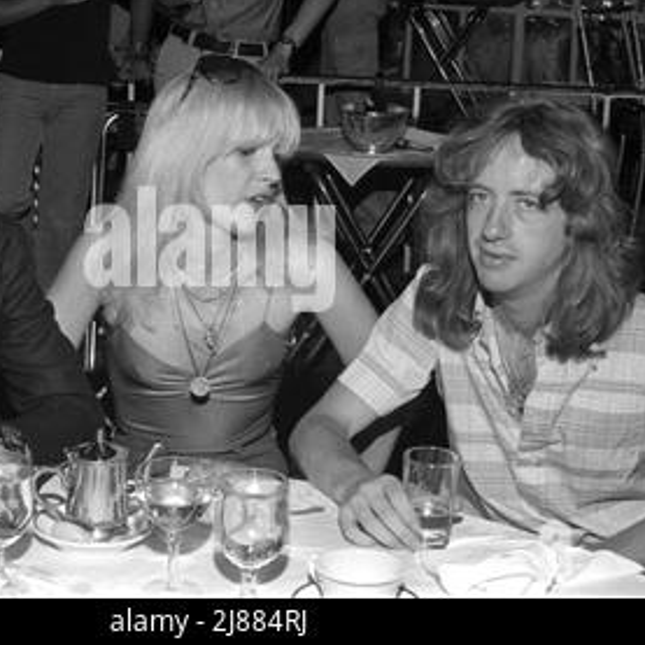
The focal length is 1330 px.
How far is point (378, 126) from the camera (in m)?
4.73
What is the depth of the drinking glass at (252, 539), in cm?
162.3
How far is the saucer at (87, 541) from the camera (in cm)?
177.3
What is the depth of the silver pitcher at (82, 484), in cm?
179.2
